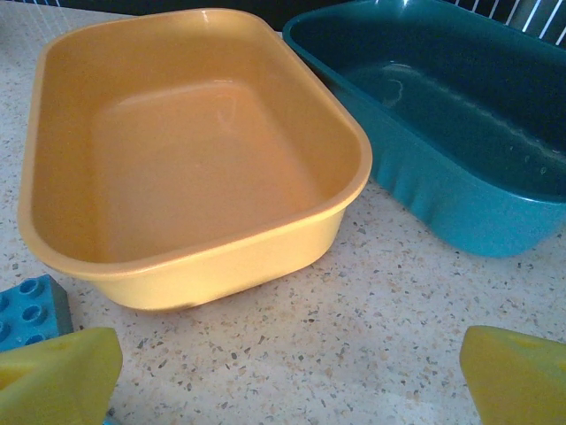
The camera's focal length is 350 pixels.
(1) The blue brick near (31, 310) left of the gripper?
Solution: yes
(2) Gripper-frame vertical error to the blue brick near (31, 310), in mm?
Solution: It's 41 mm down.
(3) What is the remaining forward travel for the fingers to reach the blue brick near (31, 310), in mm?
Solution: Roughly 59 mm ahead of the tips.
